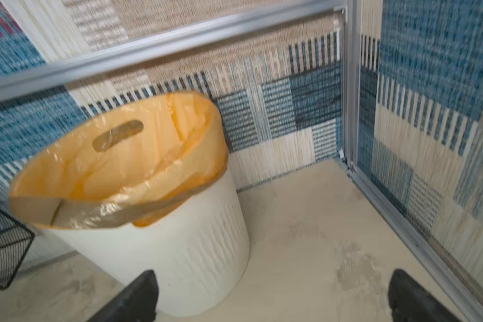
the bin at (178, 256) less than 190mm from the end effector fingertips
Yes or no?
Answer: No
